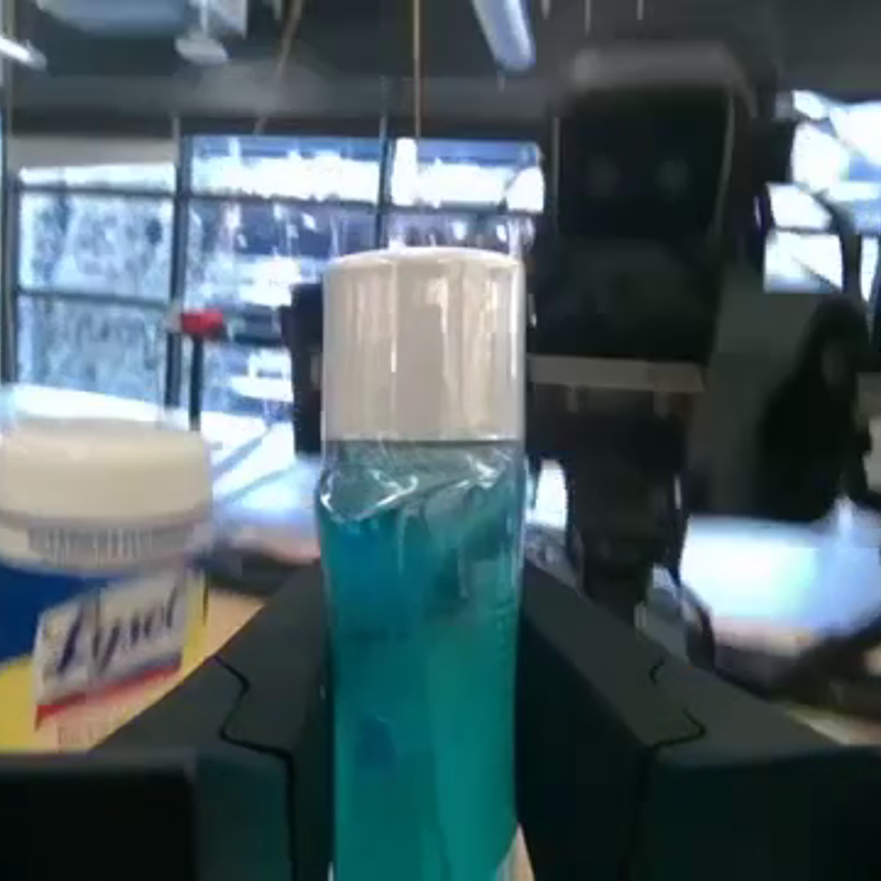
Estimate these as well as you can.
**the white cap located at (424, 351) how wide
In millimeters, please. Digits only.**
22

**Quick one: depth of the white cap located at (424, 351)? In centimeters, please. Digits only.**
8.3

